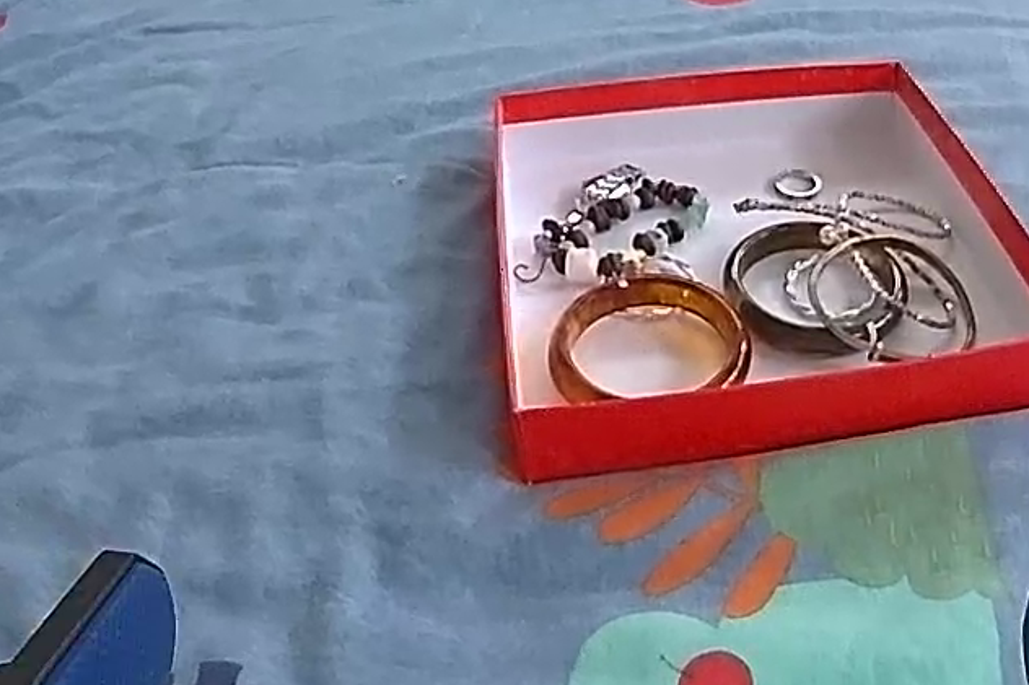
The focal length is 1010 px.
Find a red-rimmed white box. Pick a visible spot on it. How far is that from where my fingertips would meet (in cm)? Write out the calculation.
Where the fingertips would meet: pixel (607, 548), depth ≈ 12.9 cm
Red-rimmed white box: pixel (862, 127), depth ≈ 49.4 cm
Forward = object depth - fingertip depth = 49.4 - 12.9 = 36.5 cm
Right of the fingertips ≈ 13.2 cm
Down from the fingertips ≈ -11.0 cm
Distance = √(forward² + right² + down²) = √(36.5² + 13.2² + (-11.0)²) = 40.3 cm
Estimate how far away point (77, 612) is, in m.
0.090
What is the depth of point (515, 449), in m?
0.334
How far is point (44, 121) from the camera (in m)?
0.534
